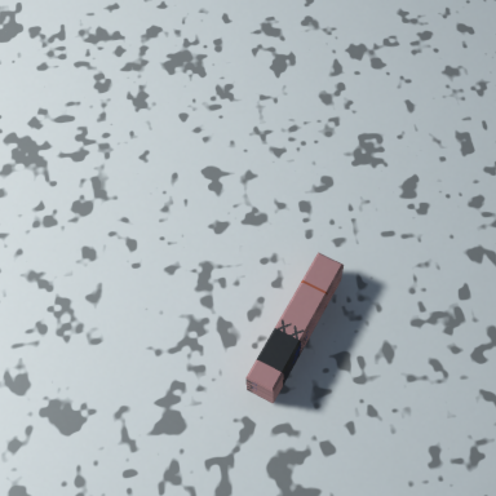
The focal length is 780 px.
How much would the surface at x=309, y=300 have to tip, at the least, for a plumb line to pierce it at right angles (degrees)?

0 degrees.

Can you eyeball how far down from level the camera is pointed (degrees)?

63 degrees.

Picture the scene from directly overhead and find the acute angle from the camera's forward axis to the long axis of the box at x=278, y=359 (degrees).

32 degrees.

